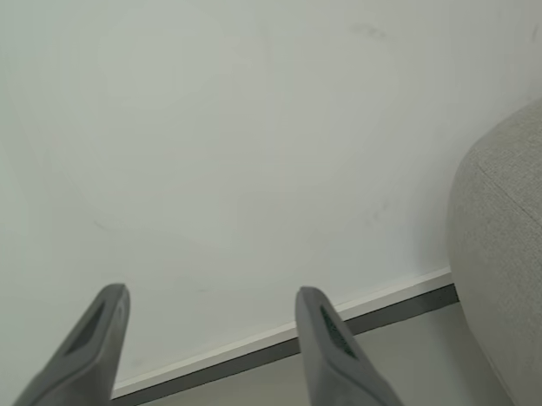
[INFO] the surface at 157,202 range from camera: 0.599 meters
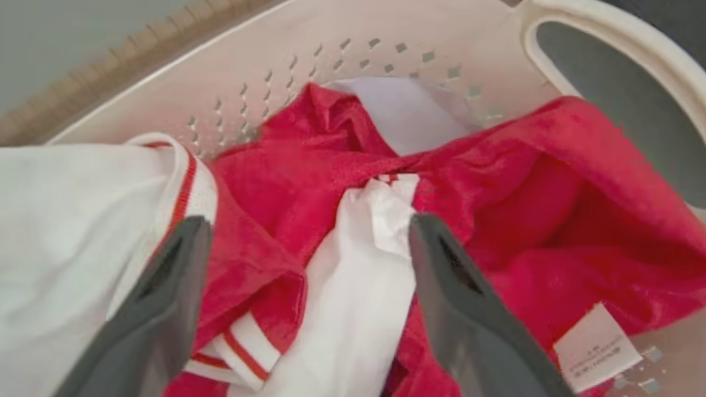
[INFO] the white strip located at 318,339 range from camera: 0.180 meters
